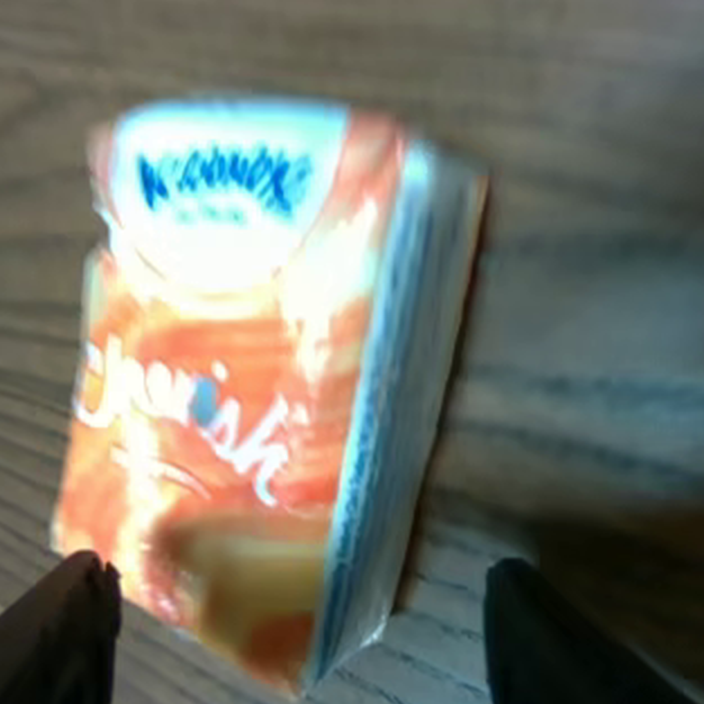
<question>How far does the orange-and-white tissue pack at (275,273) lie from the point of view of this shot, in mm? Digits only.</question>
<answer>92</answer>
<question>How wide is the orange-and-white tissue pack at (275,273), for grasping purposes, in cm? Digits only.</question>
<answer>5.4</answer>
